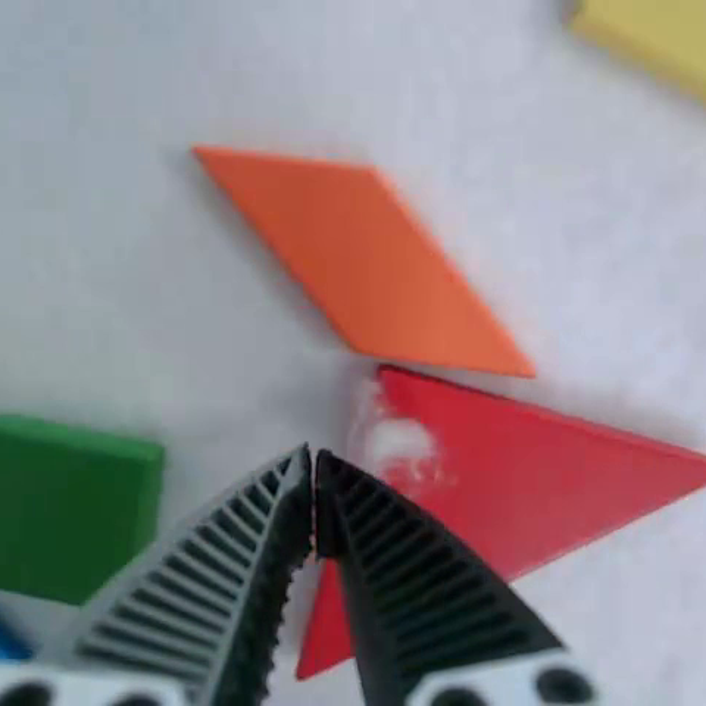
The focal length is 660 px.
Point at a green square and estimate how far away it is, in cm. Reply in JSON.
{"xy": [65, 505], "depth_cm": 13.3}
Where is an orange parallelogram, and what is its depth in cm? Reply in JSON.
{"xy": [359, 258], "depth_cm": 12.5}
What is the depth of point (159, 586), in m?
0.091
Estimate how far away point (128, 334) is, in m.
0.137
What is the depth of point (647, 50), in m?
0.119
